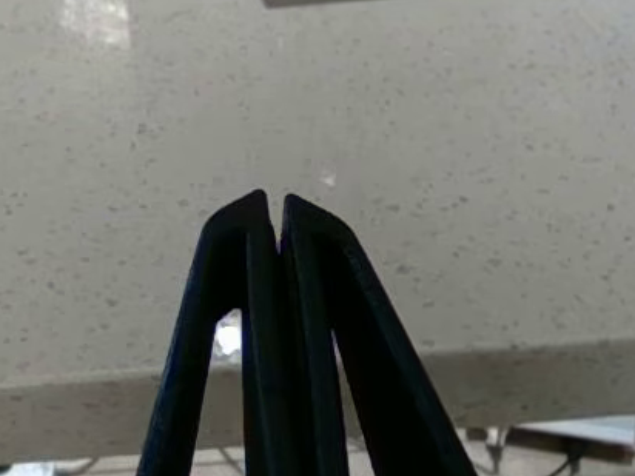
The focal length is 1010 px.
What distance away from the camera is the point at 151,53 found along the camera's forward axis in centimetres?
43.9

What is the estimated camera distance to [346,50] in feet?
1.471

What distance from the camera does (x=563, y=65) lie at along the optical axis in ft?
1.467

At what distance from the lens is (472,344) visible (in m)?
0.321

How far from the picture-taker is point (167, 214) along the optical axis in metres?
0.359

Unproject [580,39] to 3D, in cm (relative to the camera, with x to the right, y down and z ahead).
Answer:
(11.4, -8.7, 46.5)

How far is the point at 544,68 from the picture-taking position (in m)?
0.444

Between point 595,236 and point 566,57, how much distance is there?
117 millimetres

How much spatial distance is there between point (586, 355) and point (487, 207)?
0.235 feet

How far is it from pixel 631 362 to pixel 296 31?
21.5 cm

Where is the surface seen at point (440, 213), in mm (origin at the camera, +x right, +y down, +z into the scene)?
(43, -8, 369)

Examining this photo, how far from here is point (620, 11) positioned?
1.593 ft

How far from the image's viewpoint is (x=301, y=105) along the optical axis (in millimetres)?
417

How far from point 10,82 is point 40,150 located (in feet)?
0.165

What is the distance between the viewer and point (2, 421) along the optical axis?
294mm

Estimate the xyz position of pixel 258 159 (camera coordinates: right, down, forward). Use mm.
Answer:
(-24, -30, 390)

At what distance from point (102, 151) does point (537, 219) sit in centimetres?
16.4

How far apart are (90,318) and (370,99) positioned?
0.163m
